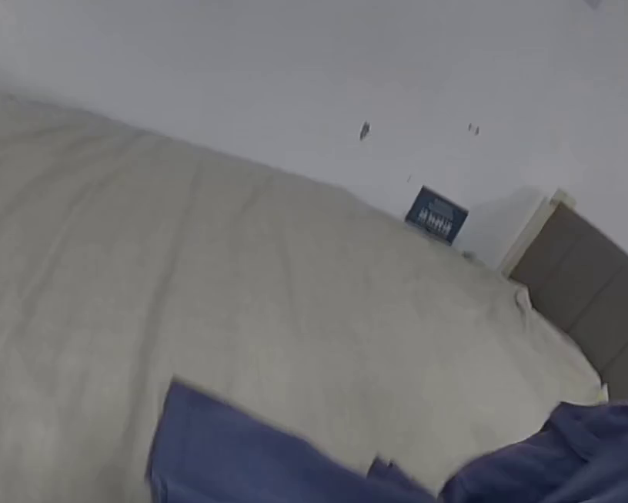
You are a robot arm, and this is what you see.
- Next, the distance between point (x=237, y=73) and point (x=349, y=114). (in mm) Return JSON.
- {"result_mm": 292}
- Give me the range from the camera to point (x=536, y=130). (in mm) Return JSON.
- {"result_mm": 1205}
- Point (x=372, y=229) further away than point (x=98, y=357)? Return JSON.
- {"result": true}
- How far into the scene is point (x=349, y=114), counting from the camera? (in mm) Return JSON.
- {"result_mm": 1123}
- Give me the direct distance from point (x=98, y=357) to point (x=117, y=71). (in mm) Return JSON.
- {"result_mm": 899}
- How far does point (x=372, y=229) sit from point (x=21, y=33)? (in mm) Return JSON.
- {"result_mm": 967}
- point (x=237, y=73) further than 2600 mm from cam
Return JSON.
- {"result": false}
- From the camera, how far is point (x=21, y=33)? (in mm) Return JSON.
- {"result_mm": 861}
